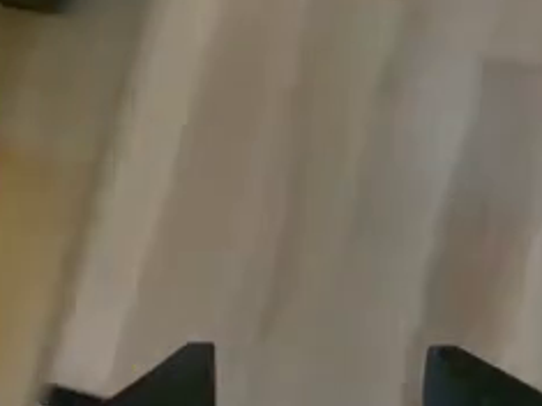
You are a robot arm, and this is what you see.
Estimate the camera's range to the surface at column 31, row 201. Approx. 22.6 cm.
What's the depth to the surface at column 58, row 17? Approx. 23.7 cm.
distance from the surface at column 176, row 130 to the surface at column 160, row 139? Approx. 0.9 cm.
